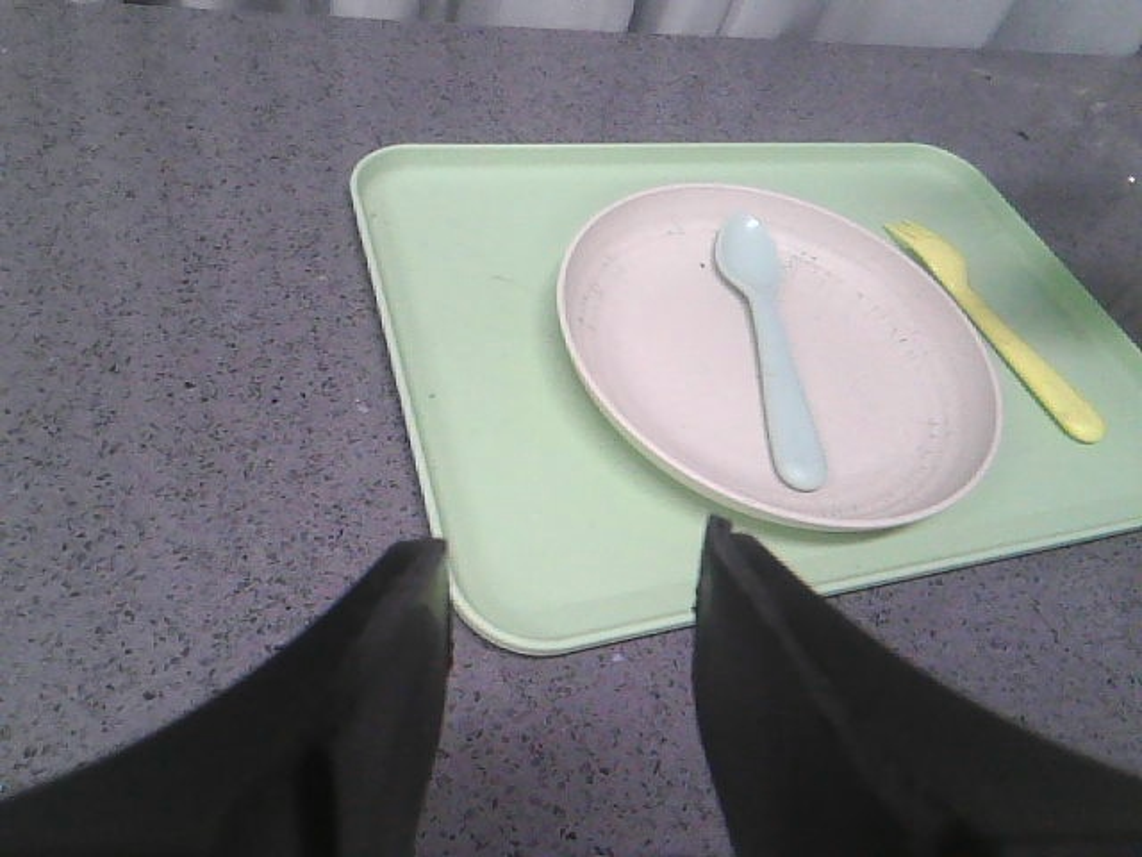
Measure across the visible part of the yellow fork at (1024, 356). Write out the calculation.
Actual size ≈ 15.7 cm
Opposite edges: (905, 222), (1097, 438)
Apparent size = √((1097 - 905)² + (438 - 222)²) = 289 px
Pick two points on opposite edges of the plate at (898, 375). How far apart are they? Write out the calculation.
Actual size ≈ 19.6 cm
Opposite edges: (566, 252), (989, 464)
Apparent size = √((989 - 566)² + (464 - 252)²) = 473 px
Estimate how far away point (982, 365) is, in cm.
39.9
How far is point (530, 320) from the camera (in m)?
0.392
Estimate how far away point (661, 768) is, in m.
0.280
